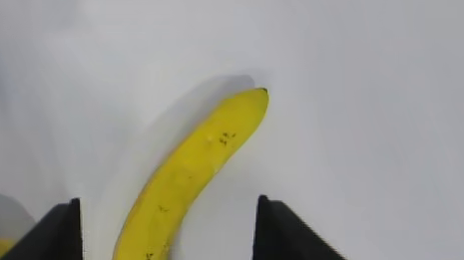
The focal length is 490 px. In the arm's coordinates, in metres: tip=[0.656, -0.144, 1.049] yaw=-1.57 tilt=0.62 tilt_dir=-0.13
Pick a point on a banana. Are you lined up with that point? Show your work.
Banana: at (170, 241)
Where the gripper would land if it went straight down: (132, 227)
Gap right in the picture ≈ 0.026 m
Gap up in the picture ≈ -0.009 m
Picture right, in the arm's axes = (cos(yaw), sin(yaw)) = (cos(-1.57), sin(-1.57)) = (0.001, -1.000)
Picture up, in the arm's axes = (-sin(yaw), cos(yaw)) = (1.000, 0.001)
Move = gap right · picture right + gap up · picture up = 0.026 · (0.001, -1.000) + (-0.009) · (1.000, 0.001) = (-0.009, -0.026) m
Target = tip + move = (0.656, -0.144) + (-0.009, -0.026) = (0.647, -0.170) m
Length of the move = √((-0.009)² + (-0.026)²) = 0.028 m
Lined up (within 0.02 m)? 0.028 ≥ 0.02, so no
